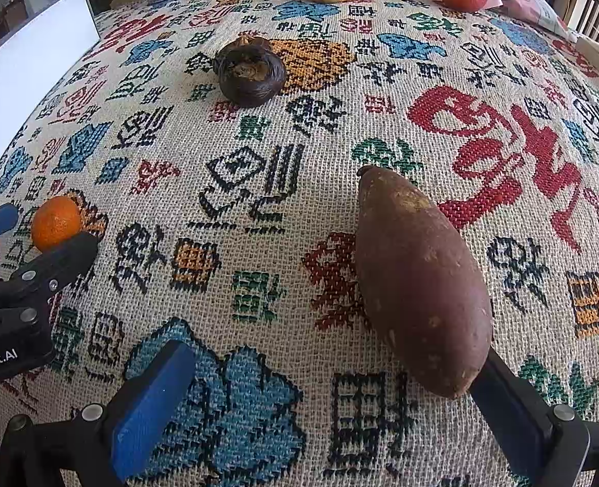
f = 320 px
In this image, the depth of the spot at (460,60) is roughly 8.2 inches.
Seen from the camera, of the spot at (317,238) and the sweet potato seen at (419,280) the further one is the spot at (317,238).
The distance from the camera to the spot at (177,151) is 6.5 inches.
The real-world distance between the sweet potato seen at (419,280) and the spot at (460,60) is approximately 9.0 inches.
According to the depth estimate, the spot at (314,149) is 6.2 inches from the camera.
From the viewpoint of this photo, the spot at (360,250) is 4.1 inches away.
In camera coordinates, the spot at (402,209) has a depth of 3.9 inches.
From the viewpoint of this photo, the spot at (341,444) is 3.6 inches away.
